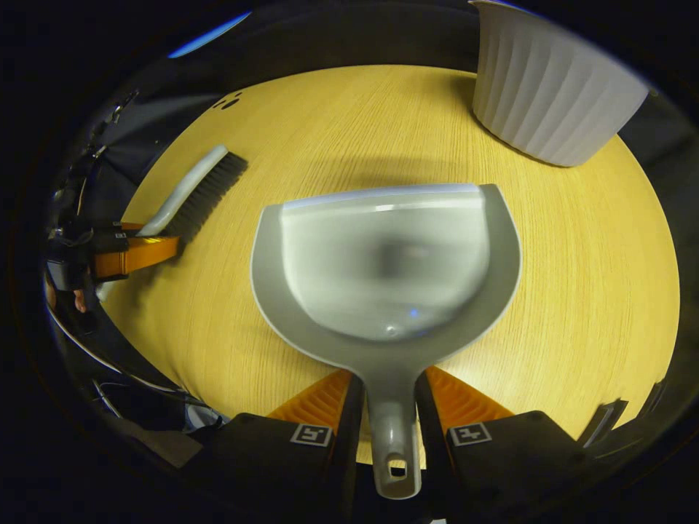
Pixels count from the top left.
Say the depth of the spot at pixel 408,144. Roughly 0.206 metres.
Please tell me the depth of the spot at pixel 269,121 as seen from the camera. It's roughly 0.282 metres from the lens.
If you measured from the camera, how much farther would the spot at pixel 460,159 be than the spot at pixel 528,211? Around 0.031 metres, I think.
Has the spot at pixel 494,129 got more than 0.08 metres of space between it and the camera? yep
How far does the camera sit from the spot at pixel 341,287? Its depth is about 0.168 metres.
